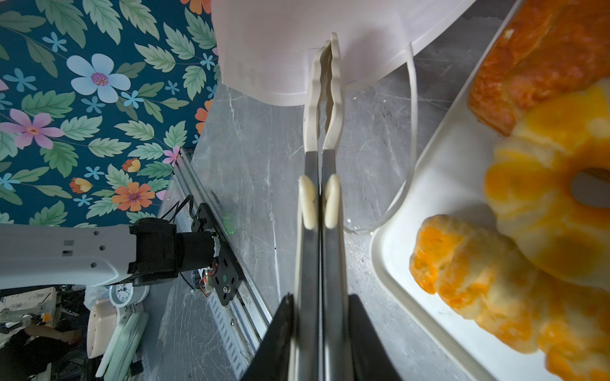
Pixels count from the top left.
### What's the hand-relative offset to the white tray located at 454,163? Measure in centimetres. Reply in plain English.
Seen from the gripper's frame, the fingertips reach the white tray located at 454,163 by moving 12 centimeters right, 2 centimeters up and 11 centimeters forward.

